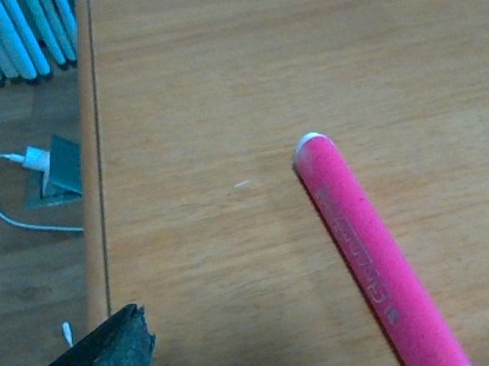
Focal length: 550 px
Query: How far forward must the end effector still travel before its fingertips draw even with the marker seen at (392, 293)?
(a) 9.8cm
(b) 21.5cm
(c) 4.5cm
(d) 2.0cm
Result: (c) 4.5cm
Query: How far does the marker seen at (392, 293) sit to either side of the jaws in centimetres?
Result: right 1.3cm
